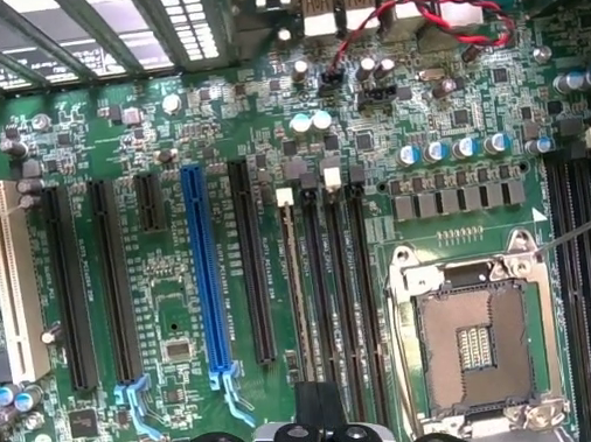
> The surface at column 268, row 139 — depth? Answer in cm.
20.9 cm
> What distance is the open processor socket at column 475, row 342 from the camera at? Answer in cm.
21.5 cm
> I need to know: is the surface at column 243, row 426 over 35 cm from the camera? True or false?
False
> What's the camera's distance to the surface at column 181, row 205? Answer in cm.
20.7 cm
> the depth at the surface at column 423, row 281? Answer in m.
0.210 m
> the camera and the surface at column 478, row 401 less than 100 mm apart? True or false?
False
